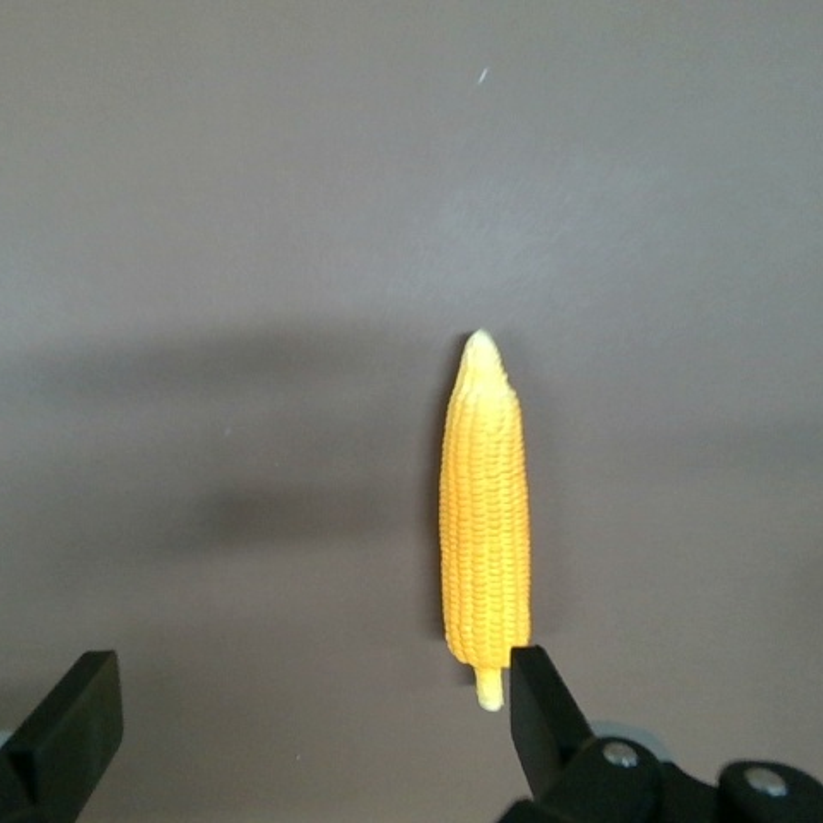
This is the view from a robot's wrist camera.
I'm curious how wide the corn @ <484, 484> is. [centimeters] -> Around 4.6 centimeters
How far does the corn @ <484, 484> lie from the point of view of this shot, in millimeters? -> Around 338 millimeters
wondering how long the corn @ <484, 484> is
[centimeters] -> Around 21.2 centimeters
